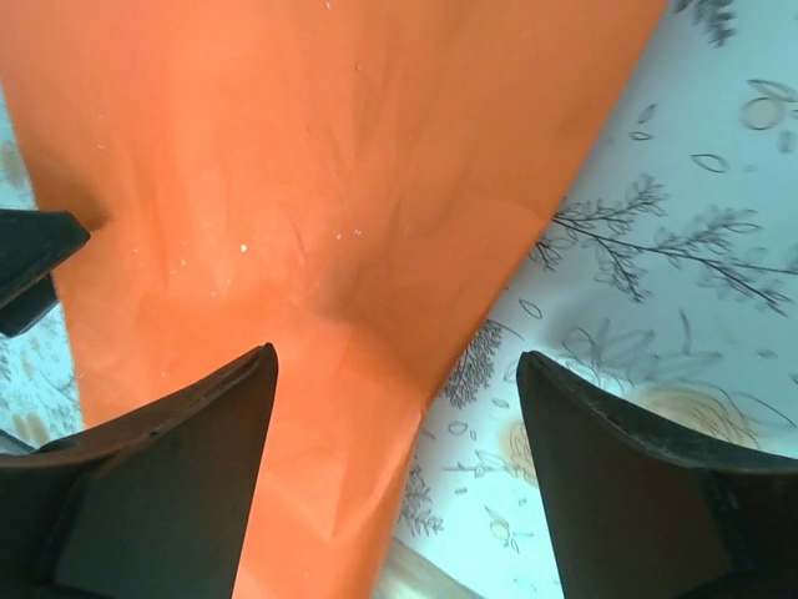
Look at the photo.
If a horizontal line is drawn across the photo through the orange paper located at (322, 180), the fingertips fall below it.
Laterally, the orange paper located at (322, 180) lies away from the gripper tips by 2.7 cm left.
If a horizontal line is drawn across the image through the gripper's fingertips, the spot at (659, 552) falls below it.
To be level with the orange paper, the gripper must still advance 6.1 cm.
